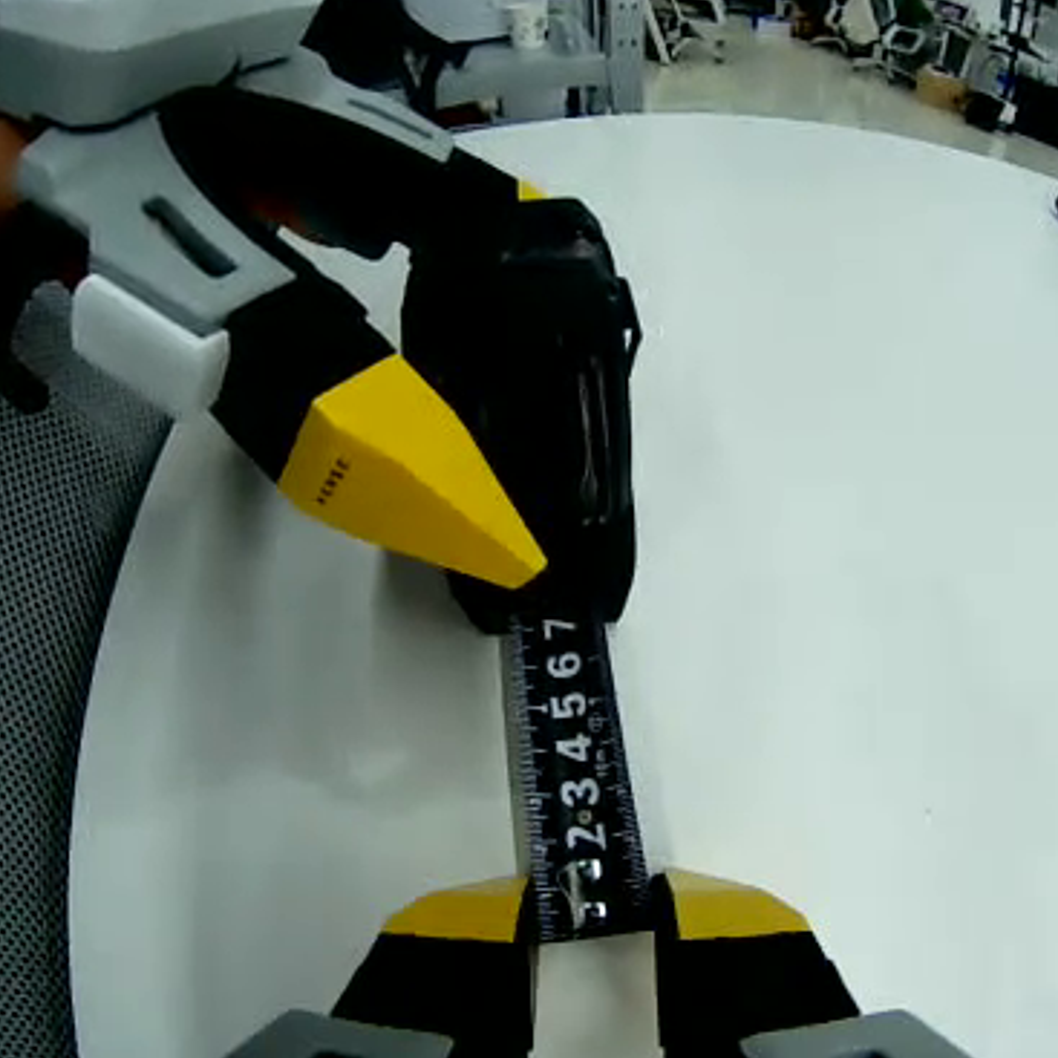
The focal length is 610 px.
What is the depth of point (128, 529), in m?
0.21
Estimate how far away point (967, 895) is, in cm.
11.3
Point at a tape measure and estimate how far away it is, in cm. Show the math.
Location: (569, 774)
Edge pixels: (511, 785), (625, 766)
Size in the image = √((625 − 511)² + (785 − 766)²) = 116 px
True size ≈ 2.4 cm
Depth = focal length × true size / size in the image = 610 × 2.4 / 116 = 12.6 cm
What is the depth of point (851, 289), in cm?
22.7
